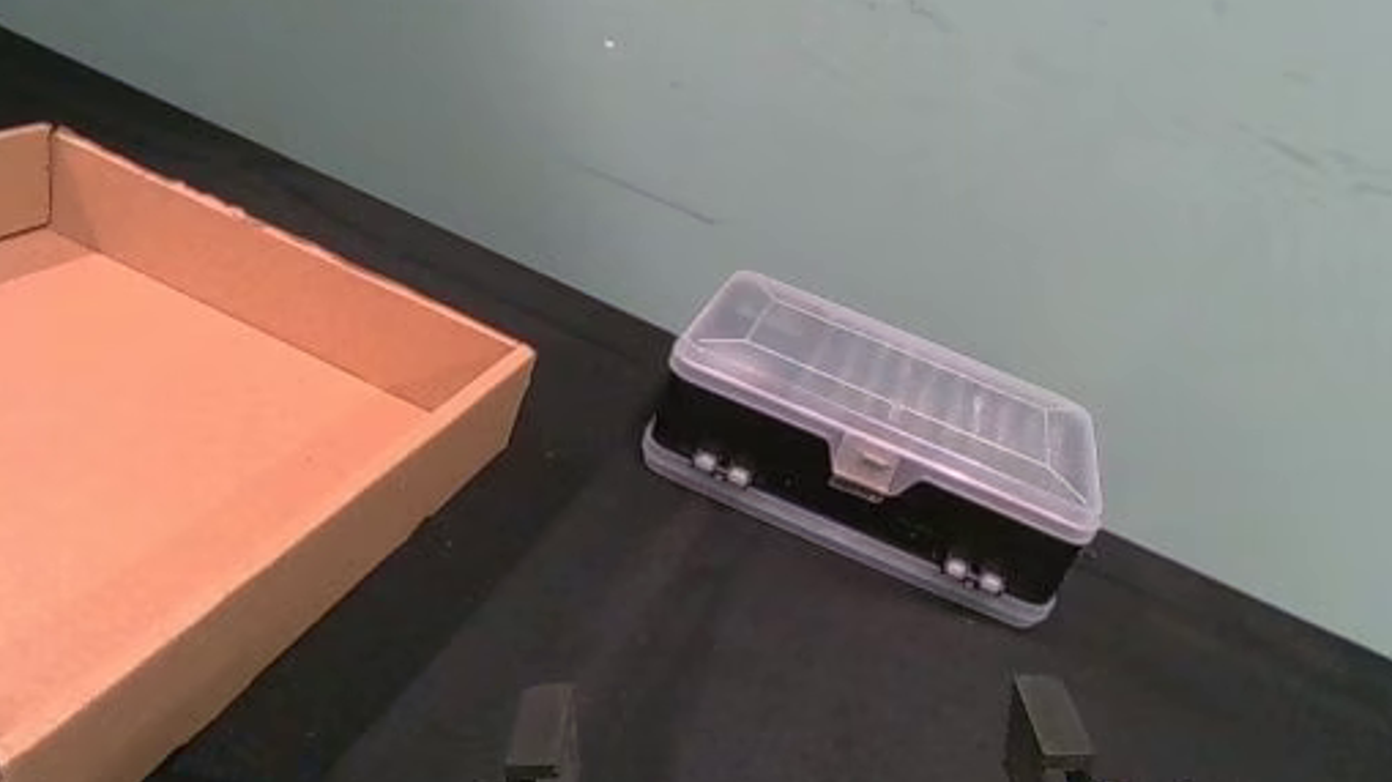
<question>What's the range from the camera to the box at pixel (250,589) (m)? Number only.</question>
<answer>0.230</answer>
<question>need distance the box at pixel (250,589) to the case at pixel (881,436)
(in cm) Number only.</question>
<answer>20.4</answer>
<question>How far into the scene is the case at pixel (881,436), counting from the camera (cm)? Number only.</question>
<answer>36.0</answer>
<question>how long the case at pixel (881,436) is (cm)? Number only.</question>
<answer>15.1</answer>
